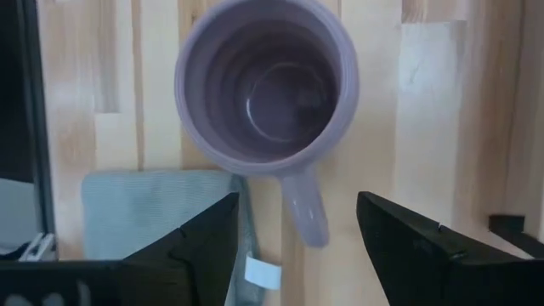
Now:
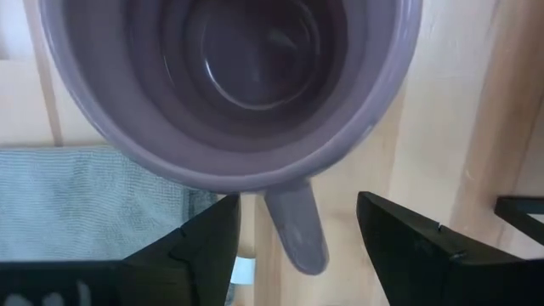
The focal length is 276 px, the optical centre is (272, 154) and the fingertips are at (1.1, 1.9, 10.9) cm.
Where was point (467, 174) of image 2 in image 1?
[457, 196]
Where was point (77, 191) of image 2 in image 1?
[152, 204]
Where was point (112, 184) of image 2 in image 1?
[176, 199]
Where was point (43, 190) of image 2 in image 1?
[128, 203]
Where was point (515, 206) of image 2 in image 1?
[507, 225]
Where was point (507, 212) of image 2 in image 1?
[500, 229]
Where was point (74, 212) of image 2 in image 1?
[147, 220]
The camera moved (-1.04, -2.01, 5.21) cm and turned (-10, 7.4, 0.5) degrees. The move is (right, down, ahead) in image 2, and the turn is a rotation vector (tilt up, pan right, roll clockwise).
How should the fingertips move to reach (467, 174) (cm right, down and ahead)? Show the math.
Same point in image 1: (457, 196)
Lens distortion: small
Corrected for the turn = (457, 196) rotated by (10, -7.4, -0.5) degrees = (408, 145)
Shift in x = 408 - 467 = -59 px
Pixels from centre = 408 - 272 = 136 px
Depth = (focal length × move right - pixels from centre × move ahead) / shift = (276 × (-1.04) - 136 × 5.21) / (-59) = (-287.04 - 708.56) / (-59) = -995.6 / (-59) = 16.9 cm
Right of the camera = (x - centre x) × depth / focal length = (467 - 272) × 16.9 / 276 = 11.9 cm
Down from the camera = (y - centre y) × depth / focal length = (174 - 154) × 16.9 / 276 = 1.2 cm
Offset = (right, down, depth) - fingertips = (11.9, 1.2, 16.9) - (1.1, 1.9, 10.9) = (10.8, -0.7, 6.0) cm
Between the fingers? no
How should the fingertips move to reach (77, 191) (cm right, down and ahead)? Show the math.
Same point in image 1: (152, 204)
Lens distortion: small
Corrected for the turn = (152, 204) rotated by (10, -7.4, -0.5) degrees = (110, 158)
Shift in x = 110 - 77 = 33 px
Pixels from centre = 110 - 272 = -162 px
Depth = (focal length × move right - pixels from centre × move ahead) / shift = (276 × (-1.04) - (-162) × 5.21) / 33 = (-287.04 - (-844.02)) / 33 = 556.98 / 33 = 16.9 cm
Right of the camera ≈ -12.1 cm
Down from the camera ≈ 2.3 cm
Offset = (right, down, depth) - fingertips = (-12.1, 2.3, 16.9) - (1.1, 1.9, 10.9) = (-13.2, 0.4, 6.0) cm
Between the fingers? no
